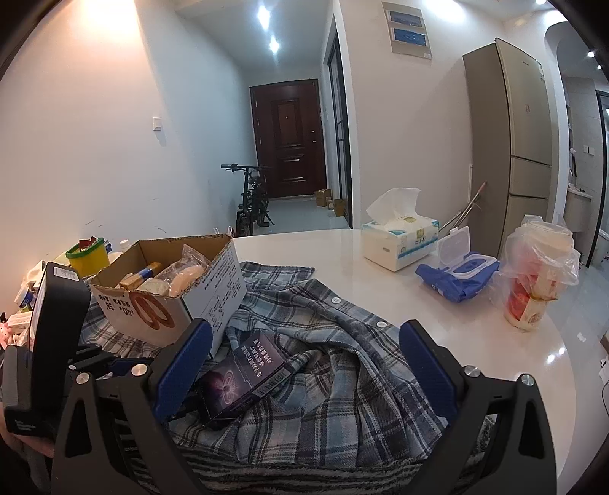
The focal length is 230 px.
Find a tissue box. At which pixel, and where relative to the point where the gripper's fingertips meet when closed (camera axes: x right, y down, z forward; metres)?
(399, 243), offset (0.152, -0.053, 0.220)

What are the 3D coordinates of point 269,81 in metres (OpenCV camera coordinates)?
(-0.596, -3.014, 3.236)

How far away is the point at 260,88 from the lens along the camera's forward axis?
331.2 centimetres

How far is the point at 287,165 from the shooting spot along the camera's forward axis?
3.950 metres

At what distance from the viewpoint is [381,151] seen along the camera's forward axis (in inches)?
54.95

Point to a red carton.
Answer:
(536, 278)

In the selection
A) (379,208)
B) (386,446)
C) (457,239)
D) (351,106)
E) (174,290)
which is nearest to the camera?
(386,446)

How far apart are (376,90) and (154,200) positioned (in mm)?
1562

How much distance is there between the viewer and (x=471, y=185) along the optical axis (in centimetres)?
143.5

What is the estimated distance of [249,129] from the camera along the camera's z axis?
338.4cm

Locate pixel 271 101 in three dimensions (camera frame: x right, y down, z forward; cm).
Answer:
(-56.2, -265.7, 342.1)

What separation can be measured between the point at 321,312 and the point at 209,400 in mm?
156

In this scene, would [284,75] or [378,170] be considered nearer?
[378,170]

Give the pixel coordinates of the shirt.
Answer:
(335, 399)

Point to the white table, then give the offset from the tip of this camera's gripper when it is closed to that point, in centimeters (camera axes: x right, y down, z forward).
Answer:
[324, 247], offset (4.2, -5.0, 35.8)

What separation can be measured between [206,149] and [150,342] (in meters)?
2.088

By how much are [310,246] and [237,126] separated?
2993 mm

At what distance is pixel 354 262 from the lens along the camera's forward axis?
1.376 ft

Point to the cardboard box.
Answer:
[171, 296]

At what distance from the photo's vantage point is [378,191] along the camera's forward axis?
1.521 meters

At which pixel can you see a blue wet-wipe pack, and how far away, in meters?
(461, 273), 0.283 meters

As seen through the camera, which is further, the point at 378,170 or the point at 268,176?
the point at 268,176

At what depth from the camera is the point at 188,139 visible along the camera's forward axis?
153.2 centimetres
